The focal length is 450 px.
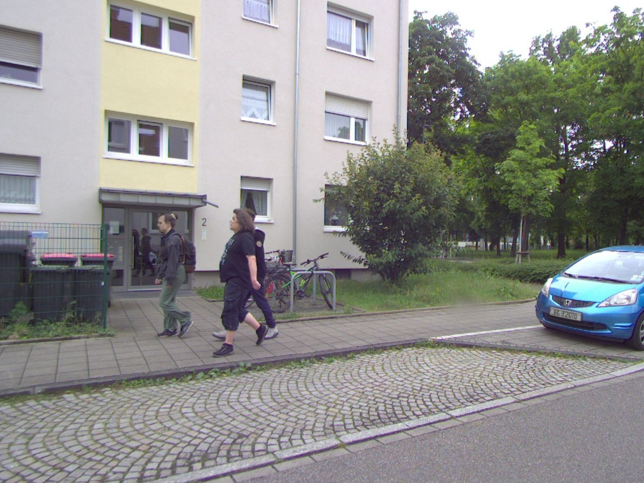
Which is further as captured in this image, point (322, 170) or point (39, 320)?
point (322, 170)

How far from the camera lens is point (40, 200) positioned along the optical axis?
10676 millimetres

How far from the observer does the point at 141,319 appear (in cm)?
787

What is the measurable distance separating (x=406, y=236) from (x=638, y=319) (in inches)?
243

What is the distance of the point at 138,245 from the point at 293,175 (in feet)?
15.7

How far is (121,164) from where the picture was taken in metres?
11.5

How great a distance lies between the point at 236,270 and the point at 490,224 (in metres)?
41.0

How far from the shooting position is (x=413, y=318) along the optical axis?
8.24m

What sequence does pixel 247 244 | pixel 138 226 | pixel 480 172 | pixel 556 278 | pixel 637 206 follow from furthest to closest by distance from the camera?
pixel 480 172
pixel 637 206
pixel 138 226
pixel 556 278
pixel 247 244

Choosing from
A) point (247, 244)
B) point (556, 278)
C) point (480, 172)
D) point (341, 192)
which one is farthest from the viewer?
point (480, 172)

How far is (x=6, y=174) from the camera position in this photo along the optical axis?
34.8 ft

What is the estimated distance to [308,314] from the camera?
26.8 ft

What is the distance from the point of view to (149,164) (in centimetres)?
1173

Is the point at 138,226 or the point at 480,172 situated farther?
the point at 480,172

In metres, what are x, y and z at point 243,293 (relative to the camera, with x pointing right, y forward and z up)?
(-1.00, 5.81, -0.63)

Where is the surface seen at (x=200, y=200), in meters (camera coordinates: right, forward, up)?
(-2.98, 11.32, 0.99)

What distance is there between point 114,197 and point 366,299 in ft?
20.0

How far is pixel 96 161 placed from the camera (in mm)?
11175

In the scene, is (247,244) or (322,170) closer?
(247,244)

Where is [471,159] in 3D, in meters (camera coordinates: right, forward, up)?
(11.32, 33.49, 5.95)

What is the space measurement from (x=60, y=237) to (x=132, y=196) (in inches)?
76.0

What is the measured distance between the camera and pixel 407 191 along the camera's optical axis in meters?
10.3

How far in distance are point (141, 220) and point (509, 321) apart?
1063 centimetres
